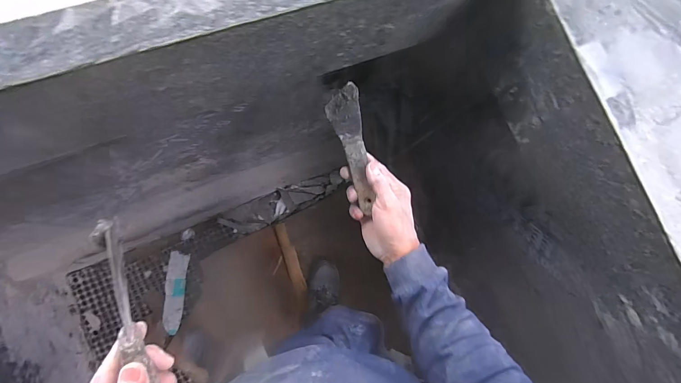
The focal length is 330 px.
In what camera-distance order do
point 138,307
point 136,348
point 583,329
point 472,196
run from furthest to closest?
1. point 138,307
2. point 472,196
3. point 583,329
4. point 136,348

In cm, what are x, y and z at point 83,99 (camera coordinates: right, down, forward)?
(-26.1, -9.3, 33.9)

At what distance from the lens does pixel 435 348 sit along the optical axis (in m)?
0.385

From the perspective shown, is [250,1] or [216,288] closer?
[250,1]

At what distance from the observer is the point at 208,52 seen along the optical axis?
0.349 m

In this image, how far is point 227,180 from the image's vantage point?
110.4 cm

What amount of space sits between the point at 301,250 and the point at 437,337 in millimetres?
1027

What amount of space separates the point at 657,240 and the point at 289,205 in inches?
42.49

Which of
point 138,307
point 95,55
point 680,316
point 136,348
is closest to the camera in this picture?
point 136,348

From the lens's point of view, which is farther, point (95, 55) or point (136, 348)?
point (95, 55)

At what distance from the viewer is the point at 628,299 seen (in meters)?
0.427

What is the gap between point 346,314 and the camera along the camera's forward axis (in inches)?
20.43

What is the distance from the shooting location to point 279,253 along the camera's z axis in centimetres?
129.7

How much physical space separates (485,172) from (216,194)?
2.794 ft

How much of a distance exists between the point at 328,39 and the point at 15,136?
0.360m

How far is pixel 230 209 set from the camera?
1.267 meters

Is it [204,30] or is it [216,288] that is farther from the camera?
[216,288]

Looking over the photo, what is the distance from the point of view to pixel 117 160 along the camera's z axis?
0.655m

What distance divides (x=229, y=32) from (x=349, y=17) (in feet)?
0.453

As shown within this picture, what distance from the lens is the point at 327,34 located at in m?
0.401

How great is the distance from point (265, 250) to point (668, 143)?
3.851 feet

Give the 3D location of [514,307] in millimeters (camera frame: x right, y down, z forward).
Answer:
(379, 254, 725)

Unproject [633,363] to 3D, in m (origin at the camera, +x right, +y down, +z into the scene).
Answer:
(0.406, 0.238, 0.461)
